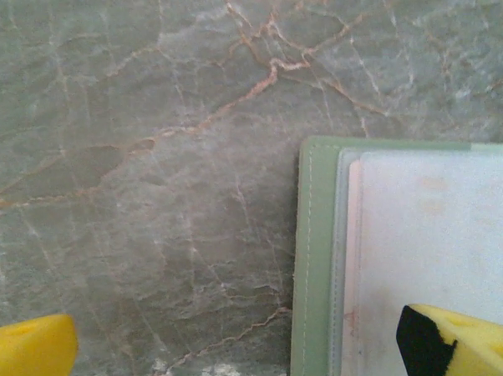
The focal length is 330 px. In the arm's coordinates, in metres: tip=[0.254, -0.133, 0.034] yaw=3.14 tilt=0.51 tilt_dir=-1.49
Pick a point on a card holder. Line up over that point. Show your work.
Card holder: pixel (311, 275)
Going straight down, the gripper lands at: (240, 298)
Gap right in the image ≈ 0.026 m
Gap up in the image ≈ 0.009 m
Image right, in the arm's axes = (cos(yaw), sin(yaw)) = (cos(3.14), sin(3.14)) = (-1.000, 0.002)
Image up, in the arm's axes = (-sin(yaw), cos(yaw)) = (-0.002, -1.000)
Move = gap right * image right + gap up * image up = 0.026 * (-1.000, 0.002) + 0.009 * (-0.002, -1.000) = (-0.026, -0.009) m
New position = tip + move = (0.254, -0.133) + (-0.026, -0.009) = (0.228, -0.142) m
Length of the move = sqrt((-0.026)^2 + (-0.009)^2) = 0.028 m
Lined up before the move (within 0.02 m)? 0.028 >= 0.02, so no
